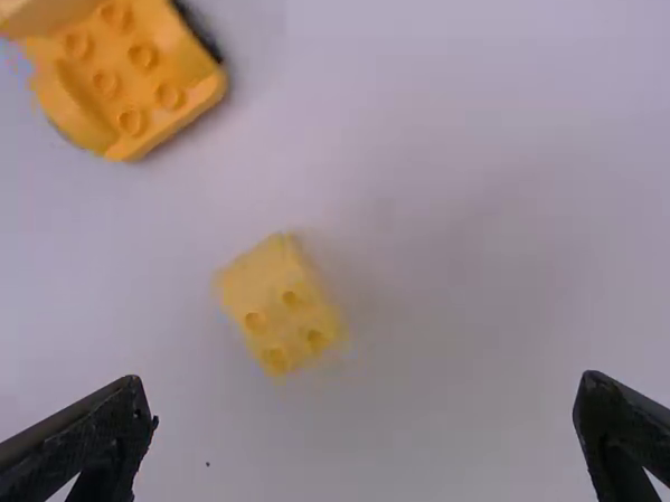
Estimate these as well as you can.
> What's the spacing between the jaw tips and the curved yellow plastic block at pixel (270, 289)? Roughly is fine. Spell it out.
Seventy-four millimetres
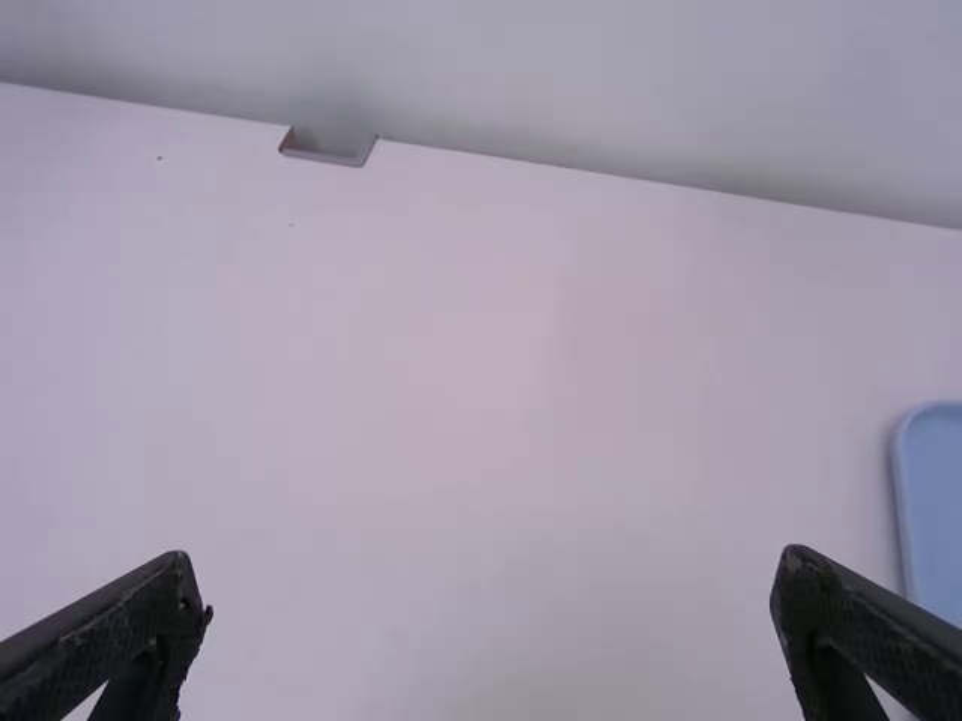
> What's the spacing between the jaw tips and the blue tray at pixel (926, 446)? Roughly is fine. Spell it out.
Two hundred ninety-three millimetres
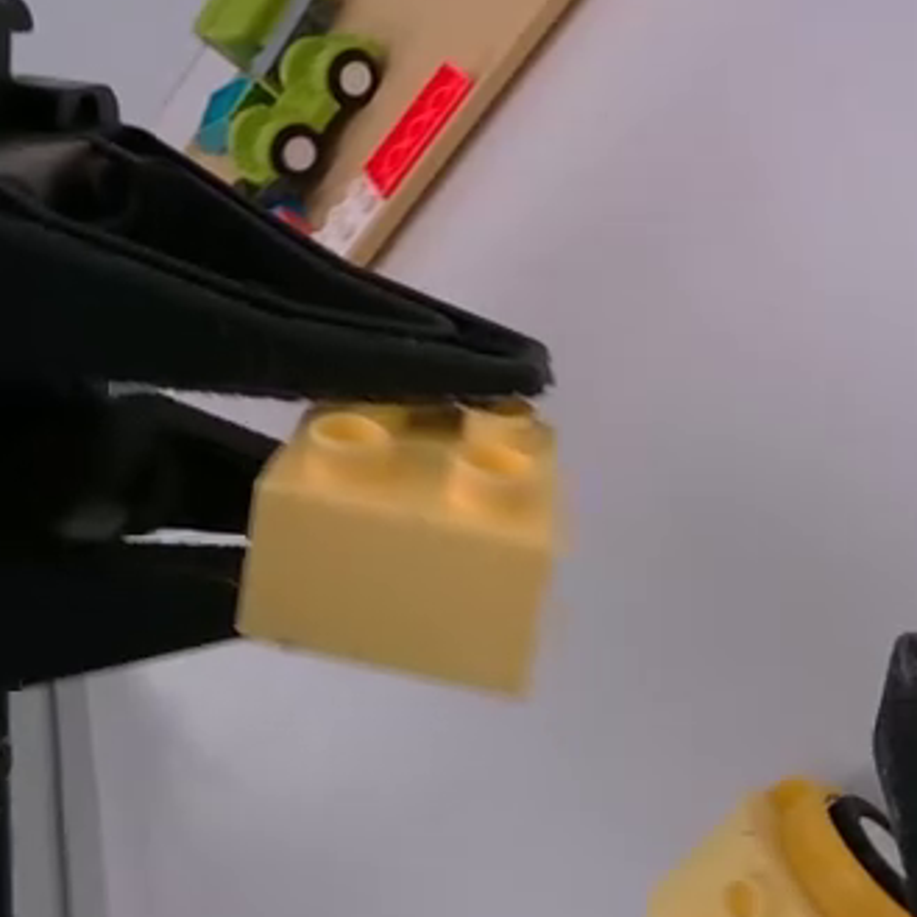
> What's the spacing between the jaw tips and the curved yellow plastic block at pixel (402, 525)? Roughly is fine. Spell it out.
Twenty-four millimetres
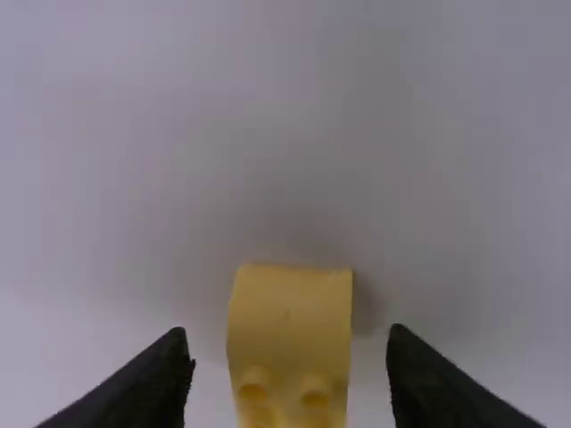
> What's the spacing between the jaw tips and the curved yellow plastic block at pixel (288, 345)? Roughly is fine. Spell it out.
Sixteen millimetres
